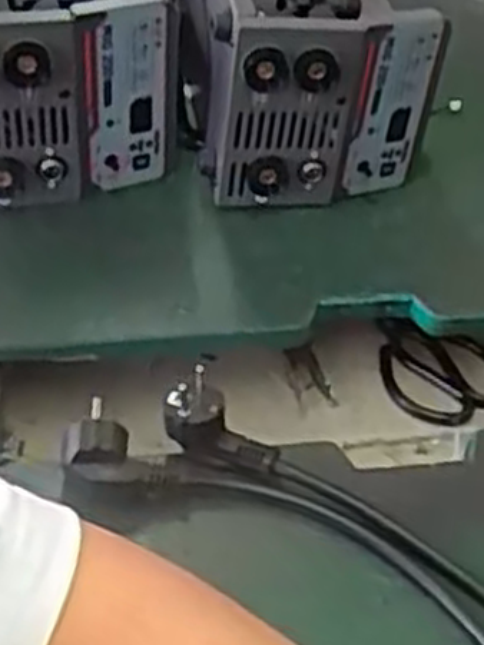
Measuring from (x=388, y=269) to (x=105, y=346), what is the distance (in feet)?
0.69

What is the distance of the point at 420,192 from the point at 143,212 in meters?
0.23

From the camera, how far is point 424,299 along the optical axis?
74.9 centimetres

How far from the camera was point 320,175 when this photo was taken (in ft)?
2.63

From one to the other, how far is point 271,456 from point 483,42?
2.012 ft

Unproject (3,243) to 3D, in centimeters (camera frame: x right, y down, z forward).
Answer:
(-17.7, -5.9, 79.8)

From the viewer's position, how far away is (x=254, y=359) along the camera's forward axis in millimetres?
822

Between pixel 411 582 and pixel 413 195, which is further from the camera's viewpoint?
pixel 413 195

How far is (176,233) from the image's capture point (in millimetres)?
793

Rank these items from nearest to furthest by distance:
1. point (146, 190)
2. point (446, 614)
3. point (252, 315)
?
1. point (446, 614)
2. point (252, 315)
3. point (146, 190)

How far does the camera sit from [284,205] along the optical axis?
0.81 metres

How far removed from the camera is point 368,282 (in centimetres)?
75.7

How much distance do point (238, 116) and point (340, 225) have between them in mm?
123

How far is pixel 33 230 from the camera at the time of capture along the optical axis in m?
0.81

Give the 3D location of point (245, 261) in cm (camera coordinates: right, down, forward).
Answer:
(0.3, -4.5, 77.8)

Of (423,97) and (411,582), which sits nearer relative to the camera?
(411,582)

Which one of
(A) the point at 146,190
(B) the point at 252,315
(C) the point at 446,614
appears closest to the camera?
(C) the point at 446,614

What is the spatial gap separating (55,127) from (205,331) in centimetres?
18.7

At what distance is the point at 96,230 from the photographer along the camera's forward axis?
79.8cm

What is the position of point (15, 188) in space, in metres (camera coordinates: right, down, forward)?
(-0.166, -0.099, 0.780)

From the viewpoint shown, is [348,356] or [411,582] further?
[348,356]

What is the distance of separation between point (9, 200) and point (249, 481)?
301 millimetres

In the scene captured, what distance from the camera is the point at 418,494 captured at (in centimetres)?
63.2
